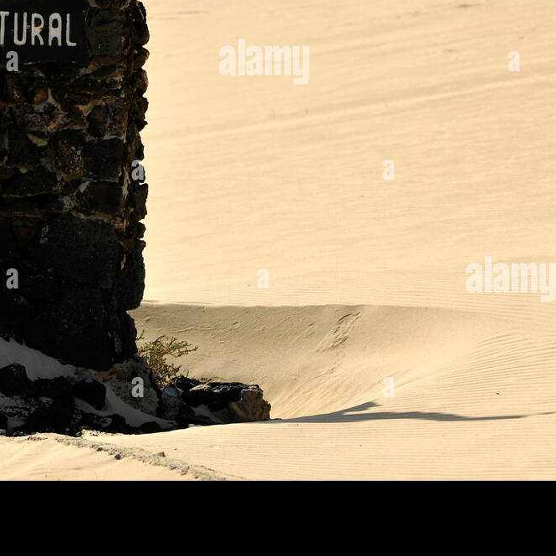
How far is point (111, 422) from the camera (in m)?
14.672
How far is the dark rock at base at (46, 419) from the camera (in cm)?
1414.8
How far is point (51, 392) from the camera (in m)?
14.875
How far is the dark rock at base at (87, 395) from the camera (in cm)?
1511.7
